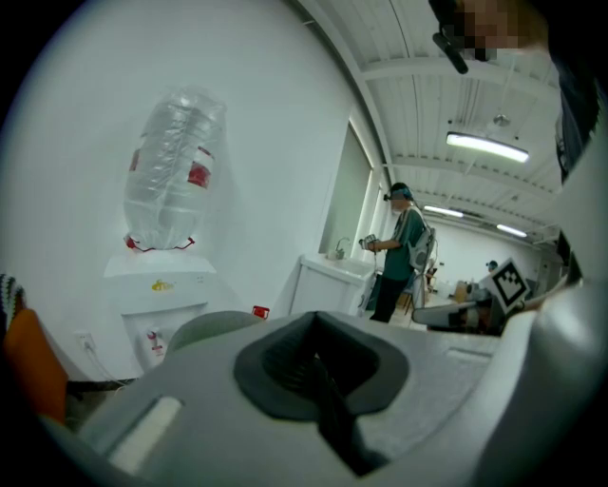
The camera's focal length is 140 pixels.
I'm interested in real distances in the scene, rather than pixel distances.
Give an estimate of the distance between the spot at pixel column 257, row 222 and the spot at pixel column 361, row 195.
roughly 256cm
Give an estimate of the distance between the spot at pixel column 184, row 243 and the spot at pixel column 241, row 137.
roughly 57cm
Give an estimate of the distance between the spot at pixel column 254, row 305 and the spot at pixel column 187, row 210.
roughly 77cm
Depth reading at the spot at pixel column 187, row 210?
roughly 39cm
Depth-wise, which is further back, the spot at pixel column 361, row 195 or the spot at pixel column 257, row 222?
the spot at pixel column 361, row 195
